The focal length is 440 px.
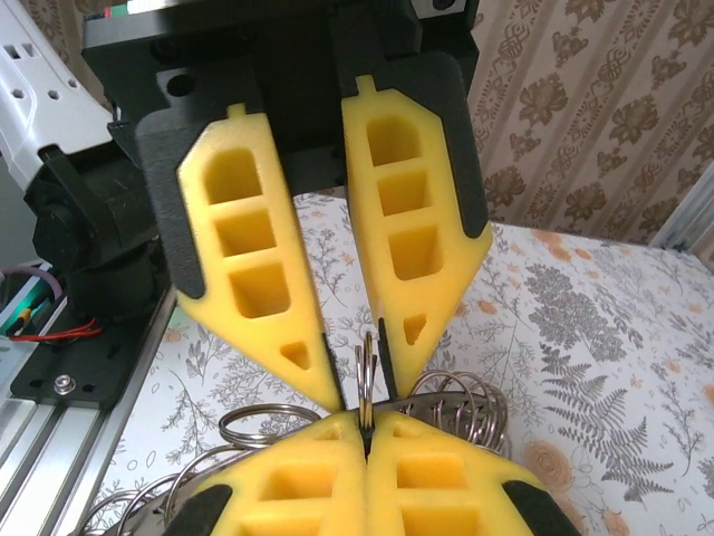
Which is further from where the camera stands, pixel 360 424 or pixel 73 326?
pixel 73 326

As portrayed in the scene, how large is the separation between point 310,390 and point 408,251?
3.6cm

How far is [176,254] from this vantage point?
86mm

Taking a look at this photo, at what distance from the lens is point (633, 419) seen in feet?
1.303

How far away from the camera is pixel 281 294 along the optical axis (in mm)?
99

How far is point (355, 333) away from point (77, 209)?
0.800ft

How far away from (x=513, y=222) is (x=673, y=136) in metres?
0.253

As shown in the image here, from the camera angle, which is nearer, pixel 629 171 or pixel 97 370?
pixel 97 370

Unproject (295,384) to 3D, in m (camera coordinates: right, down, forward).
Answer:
(-0.013, 0.023, 0.087)

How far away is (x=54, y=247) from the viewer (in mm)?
292

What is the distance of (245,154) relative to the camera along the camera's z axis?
90 millimetres

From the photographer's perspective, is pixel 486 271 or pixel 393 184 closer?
pixel 393 184

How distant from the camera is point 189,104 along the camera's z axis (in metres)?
0.090

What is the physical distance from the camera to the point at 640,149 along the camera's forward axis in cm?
64.3

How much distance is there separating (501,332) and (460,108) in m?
0.395

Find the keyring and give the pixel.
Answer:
(365, 361)

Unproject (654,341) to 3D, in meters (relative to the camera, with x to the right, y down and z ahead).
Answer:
(0.333, 0.083, 0.488)

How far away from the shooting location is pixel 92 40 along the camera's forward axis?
0.089 metres
